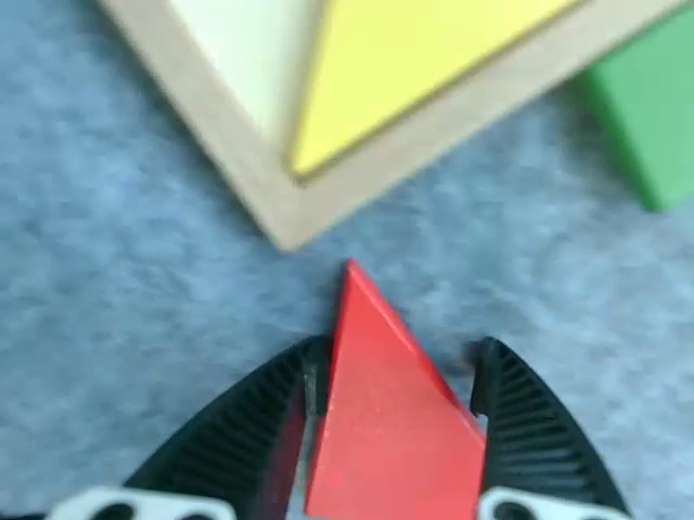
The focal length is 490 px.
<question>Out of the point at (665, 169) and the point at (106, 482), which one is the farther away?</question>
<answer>the point at (106, 482)</answer>
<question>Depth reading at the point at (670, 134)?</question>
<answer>9.6 centimetres</answer>
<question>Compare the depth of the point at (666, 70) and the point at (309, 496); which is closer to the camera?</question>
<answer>the point at (666, 70)</answer>
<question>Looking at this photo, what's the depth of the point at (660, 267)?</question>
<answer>11.4 centimetres</answer>
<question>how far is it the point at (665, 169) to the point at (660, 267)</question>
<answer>2.7 centimetres</answer>
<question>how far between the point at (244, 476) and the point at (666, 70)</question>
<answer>10.5 centimetres</answer>
